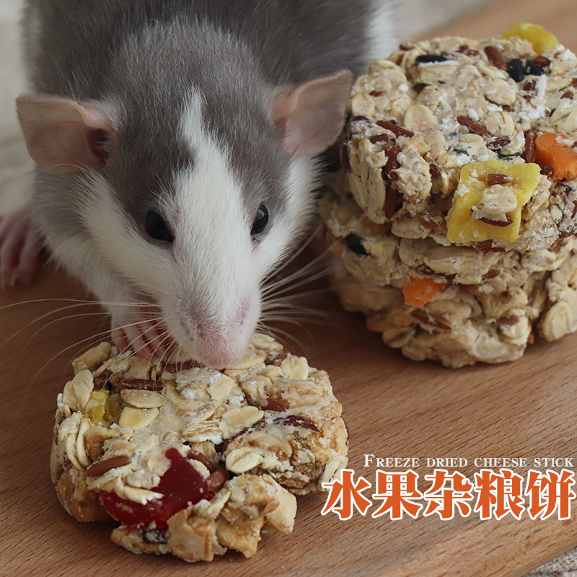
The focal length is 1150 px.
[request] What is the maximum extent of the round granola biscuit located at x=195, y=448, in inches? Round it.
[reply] 2 inches
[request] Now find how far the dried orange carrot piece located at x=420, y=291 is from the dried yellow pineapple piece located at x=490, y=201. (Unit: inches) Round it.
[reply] 1 inch
